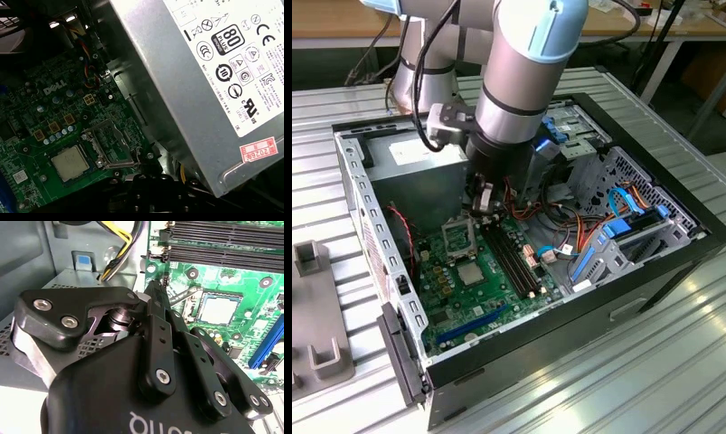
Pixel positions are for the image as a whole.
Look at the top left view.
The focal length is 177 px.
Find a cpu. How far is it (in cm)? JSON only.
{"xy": [69, 162], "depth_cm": 19.4}
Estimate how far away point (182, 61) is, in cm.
6.6
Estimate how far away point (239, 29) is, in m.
0.068
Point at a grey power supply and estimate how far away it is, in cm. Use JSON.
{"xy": [199, 88], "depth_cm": 6.7}
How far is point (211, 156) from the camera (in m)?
0.067
